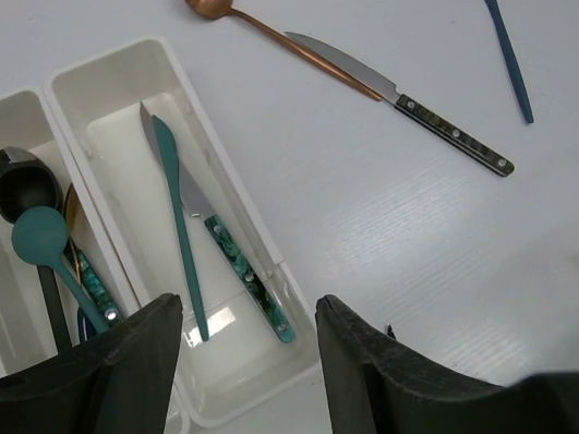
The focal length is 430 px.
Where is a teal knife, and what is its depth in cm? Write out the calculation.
Location: (179, 219)
Endpoints: (161, 120), (208, 338)
Apparent size = sqrt((208 - 161)^2 + (338 - 120)^2) = 223 px
True size: about 18.3 cm
Depth = focal length * true size / apparent size = 430 * 18.3 / 223 = 35.3 cm
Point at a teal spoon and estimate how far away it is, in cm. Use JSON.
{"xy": [43, 237], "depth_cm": 30.0}
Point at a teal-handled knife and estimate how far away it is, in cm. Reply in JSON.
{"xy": [240, 262], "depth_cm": 33.0}
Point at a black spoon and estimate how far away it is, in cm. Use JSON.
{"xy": [22, 185], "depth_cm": 32.1}
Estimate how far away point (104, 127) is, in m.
0.361
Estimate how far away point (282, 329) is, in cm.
32.0
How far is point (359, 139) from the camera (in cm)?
37.1
